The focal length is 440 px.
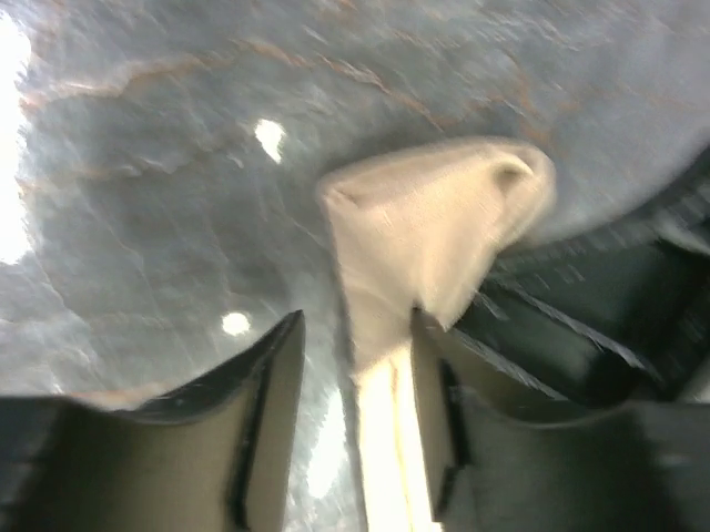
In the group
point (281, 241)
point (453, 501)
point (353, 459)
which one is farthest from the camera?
point (353, 459)

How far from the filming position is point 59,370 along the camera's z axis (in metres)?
0.13

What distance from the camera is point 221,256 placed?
5.38 inches

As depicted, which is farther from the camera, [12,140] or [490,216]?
[490,216]

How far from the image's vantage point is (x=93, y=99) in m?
0.10

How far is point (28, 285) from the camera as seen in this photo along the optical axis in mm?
116

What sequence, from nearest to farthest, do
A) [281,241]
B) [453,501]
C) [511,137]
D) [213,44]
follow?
[453,501], [213,44], [281,241], [511,137]

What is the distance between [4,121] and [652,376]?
18.5 cm

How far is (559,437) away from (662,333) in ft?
0.38

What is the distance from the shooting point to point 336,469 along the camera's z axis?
21.1cm

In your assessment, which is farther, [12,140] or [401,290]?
[401,290]

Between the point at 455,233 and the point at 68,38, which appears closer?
the point at 68,38

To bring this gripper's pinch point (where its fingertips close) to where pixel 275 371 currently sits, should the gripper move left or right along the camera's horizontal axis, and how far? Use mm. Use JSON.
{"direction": "left", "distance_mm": 19}

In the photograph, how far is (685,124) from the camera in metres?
0.21

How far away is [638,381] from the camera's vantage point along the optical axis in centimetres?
13.4

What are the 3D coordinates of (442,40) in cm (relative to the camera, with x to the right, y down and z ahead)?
(2.6, -7.2, 13.7)

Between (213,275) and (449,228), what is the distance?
79mm

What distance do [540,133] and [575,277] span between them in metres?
0.06

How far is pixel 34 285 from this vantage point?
0.12m

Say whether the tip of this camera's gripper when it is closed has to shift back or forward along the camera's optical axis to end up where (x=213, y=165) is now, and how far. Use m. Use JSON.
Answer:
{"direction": "back", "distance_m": 0.026}

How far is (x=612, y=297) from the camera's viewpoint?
5.49 inches

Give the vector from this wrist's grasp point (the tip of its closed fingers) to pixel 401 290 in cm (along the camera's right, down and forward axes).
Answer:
(1.5, -1.1, 0.2)

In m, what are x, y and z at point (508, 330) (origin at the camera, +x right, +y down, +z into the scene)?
(0.050, 0.021, 0.147)

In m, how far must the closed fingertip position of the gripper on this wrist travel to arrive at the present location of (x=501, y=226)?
0.06

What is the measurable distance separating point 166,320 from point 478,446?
10.6 cm

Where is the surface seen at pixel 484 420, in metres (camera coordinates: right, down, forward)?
(0.019, 0.024, 0.068)

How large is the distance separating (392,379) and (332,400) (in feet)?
0.10
